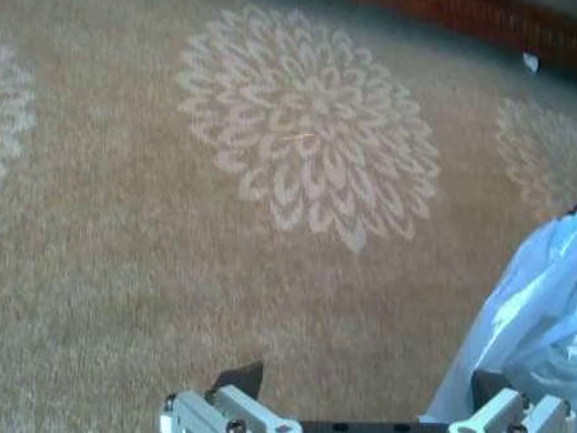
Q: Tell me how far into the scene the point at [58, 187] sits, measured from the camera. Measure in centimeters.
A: 48.3
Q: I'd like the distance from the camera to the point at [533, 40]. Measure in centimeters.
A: 87.8
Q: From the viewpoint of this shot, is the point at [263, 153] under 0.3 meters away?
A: No.
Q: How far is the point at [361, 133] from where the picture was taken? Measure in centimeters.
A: 69.6
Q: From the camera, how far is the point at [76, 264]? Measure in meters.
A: 0.442
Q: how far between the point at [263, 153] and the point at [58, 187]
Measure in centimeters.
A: 24.6
